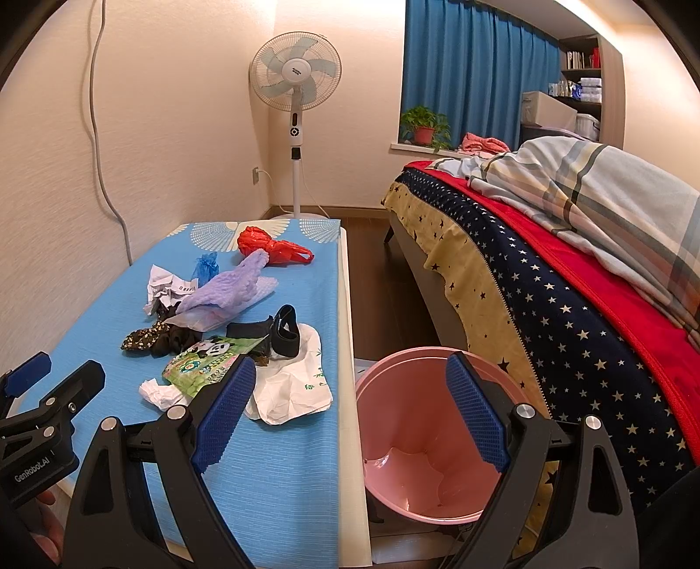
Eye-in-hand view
### Which sits closer to the camera, the surface at (x=352, y=115) or the surface at (x=404, y=141), in this frame?
the surface at (x=352, y=115)

### What distance separates the surface at (x=480, y=93) from the camera? No need to be exact.
approx. 1.7 m

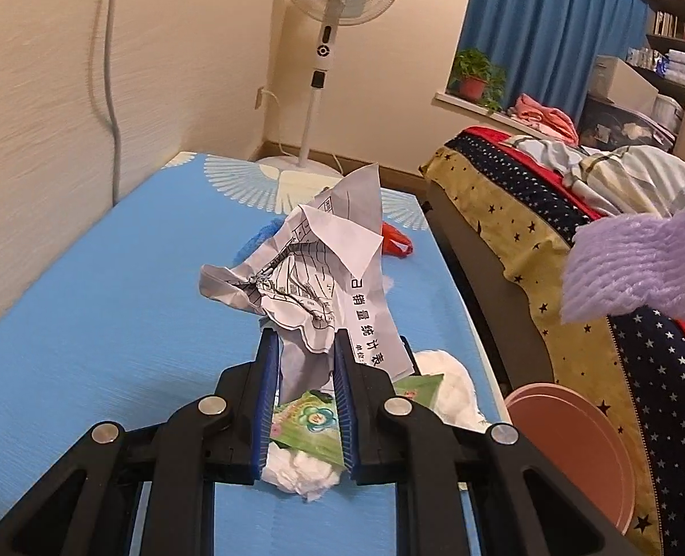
### Which sits closer to the camera, the surface at (x=600, y=253) or the surface at (x=333, y=19), in this frame?
the surface at (x=600, y=253)

### What distance separates the surface at (x=277, y=349) from the camera? No need to be exact.
approx. 0.1 m

